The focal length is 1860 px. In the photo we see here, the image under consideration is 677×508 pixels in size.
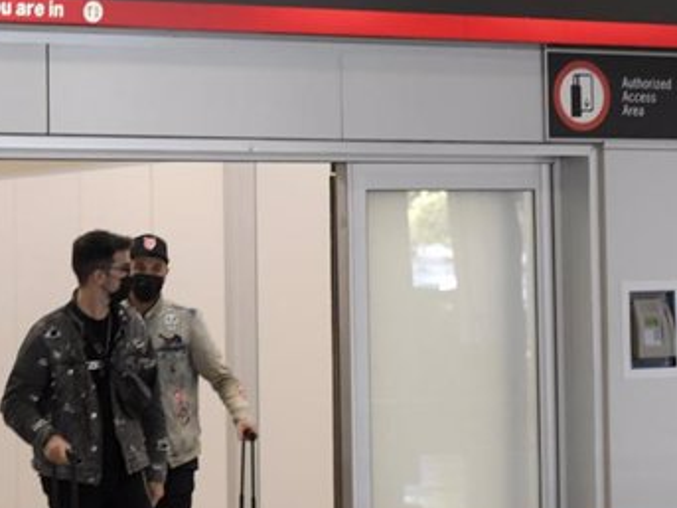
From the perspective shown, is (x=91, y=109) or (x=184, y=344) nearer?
(x=91, y=109)

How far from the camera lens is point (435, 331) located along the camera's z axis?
6981 mm

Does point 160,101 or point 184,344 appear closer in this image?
point 160,101

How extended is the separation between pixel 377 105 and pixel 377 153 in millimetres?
174

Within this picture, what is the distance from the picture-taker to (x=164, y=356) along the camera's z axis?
7518 millimetres

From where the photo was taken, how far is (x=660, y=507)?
707 centimetres

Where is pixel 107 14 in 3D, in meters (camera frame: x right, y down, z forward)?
(-0.77, -0.79, 6.17)

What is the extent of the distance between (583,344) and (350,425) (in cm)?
94

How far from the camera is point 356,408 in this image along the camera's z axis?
6.79 m

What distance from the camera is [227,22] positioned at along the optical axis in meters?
6.33

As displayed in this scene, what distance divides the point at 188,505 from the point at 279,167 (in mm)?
2647

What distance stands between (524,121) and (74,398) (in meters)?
1.92

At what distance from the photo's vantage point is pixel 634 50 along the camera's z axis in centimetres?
701

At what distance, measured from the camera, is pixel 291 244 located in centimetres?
977

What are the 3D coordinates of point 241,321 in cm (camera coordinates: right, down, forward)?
(-51, 35, 980)

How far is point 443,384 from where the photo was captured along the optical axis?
275 inches

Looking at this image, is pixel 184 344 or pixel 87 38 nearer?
pixel 87 38

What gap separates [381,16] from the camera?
6.56 m

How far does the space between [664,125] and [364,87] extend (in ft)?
4.06

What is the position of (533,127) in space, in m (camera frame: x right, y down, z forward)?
(0.72, -0.47, 6.85)

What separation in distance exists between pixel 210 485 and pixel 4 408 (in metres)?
3.50
